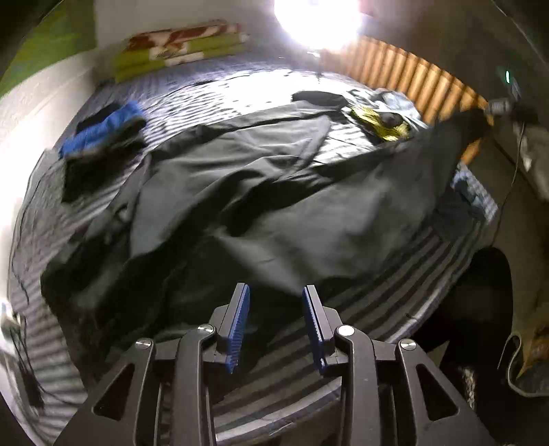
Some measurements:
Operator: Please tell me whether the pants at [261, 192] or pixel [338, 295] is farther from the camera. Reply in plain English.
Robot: Given the pants at [261, 192] and pixel [338, 295], the farther one from the lens is the pants at [261, 192].
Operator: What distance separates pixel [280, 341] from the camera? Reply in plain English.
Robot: In camera coordinates, pixel [280, 341] has a depth of 8.6 inches.
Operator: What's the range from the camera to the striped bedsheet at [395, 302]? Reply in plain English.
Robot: From where the picture was taken, the striped bedsheet at [395, 302] is about 9.8 inches away.
